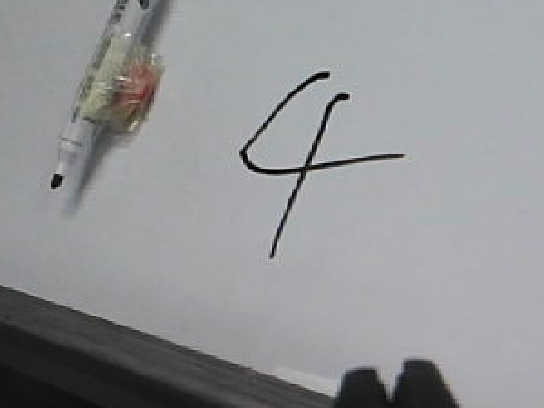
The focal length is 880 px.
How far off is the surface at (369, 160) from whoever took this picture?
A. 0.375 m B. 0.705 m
A.
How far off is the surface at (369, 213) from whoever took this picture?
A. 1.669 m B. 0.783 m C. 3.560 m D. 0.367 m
D.
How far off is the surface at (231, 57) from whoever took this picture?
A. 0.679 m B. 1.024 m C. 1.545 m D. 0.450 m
D.
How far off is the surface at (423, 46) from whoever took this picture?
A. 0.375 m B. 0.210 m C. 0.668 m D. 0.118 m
A.
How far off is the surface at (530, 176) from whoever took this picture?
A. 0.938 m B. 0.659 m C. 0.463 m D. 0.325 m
D.
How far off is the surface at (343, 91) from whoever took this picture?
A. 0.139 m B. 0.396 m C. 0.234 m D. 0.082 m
B.
